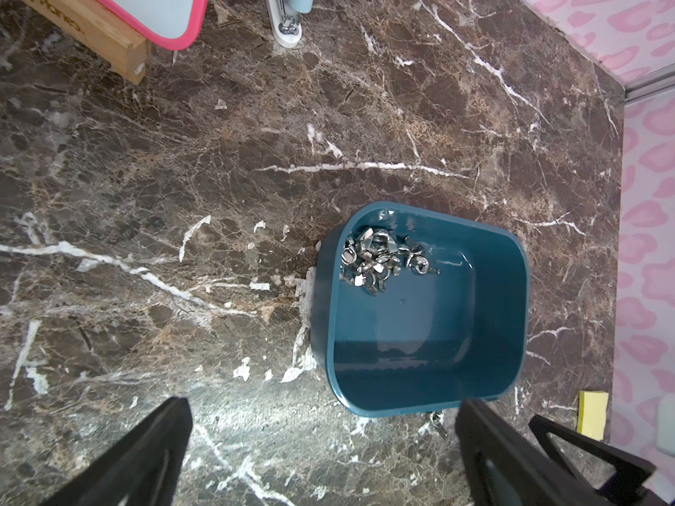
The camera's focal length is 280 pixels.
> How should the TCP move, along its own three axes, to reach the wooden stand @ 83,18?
13.3 centimeters to the left, then 12.6 centimeters up, then 13.3 centimeters forward
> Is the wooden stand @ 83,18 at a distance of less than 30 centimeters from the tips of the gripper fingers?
Yes
